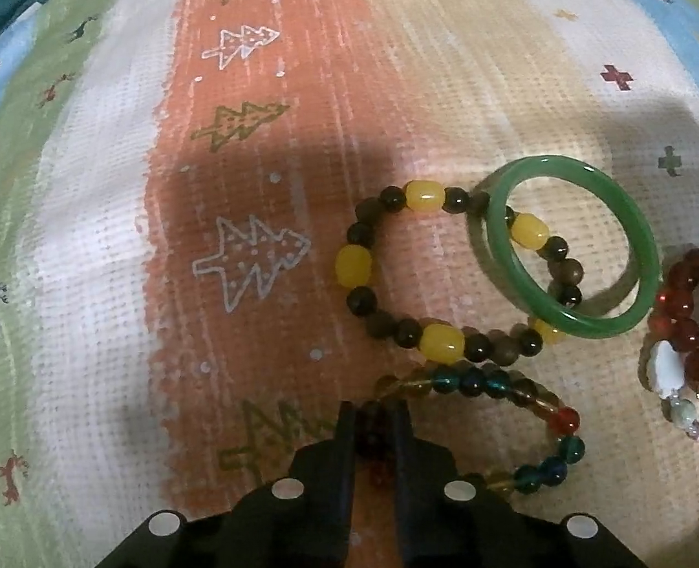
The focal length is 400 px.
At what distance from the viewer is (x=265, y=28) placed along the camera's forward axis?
18.0 centimetres

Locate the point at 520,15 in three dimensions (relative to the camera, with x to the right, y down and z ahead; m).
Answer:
(0.094, -0.157, 0.174)

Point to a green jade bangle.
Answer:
[571, 245]

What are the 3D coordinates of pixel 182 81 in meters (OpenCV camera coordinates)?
(-0.085, -0.104, 0.171)

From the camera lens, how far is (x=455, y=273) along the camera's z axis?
0.423ft

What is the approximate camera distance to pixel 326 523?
0.223 ft

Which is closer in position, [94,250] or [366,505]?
[366,505]

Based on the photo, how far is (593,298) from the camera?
12.3cm

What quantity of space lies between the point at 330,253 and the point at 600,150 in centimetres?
12.4

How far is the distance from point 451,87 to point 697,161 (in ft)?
0.43

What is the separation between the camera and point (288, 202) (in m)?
0.14

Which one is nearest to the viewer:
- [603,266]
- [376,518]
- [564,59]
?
[376,518]

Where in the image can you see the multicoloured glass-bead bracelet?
(536,405)

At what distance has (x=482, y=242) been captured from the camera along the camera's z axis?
13.2 cm

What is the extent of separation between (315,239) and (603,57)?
18.9 centimetres

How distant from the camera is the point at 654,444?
0.10 metres

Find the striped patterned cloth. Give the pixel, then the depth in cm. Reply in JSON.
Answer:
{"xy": [106, 254], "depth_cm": 14.0}

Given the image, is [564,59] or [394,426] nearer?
[394,426]

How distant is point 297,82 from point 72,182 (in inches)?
4.63

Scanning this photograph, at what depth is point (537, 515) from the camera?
0.329 ft
